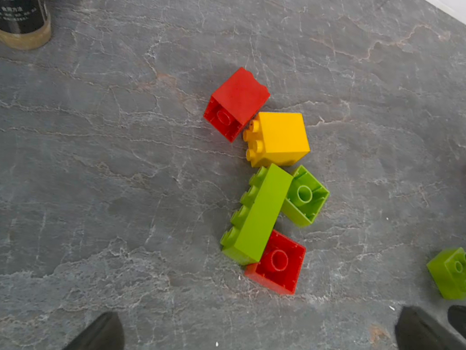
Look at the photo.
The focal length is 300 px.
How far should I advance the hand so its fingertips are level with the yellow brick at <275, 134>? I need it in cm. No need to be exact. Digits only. 15
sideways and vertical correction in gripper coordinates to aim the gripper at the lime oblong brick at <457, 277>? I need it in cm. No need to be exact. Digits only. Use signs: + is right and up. 18, -12
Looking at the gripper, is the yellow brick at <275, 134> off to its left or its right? right
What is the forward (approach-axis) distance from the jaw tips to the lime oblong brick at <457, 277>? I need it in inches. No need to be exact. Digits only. 5
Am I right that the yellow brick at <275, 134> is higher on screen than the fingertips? Yep
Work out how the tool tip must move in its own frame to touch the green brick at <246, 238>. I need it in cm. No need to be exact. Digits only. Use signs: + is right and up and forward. -1, -4, 9
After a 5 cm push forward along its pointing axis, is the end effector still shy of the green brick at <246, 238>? Yep
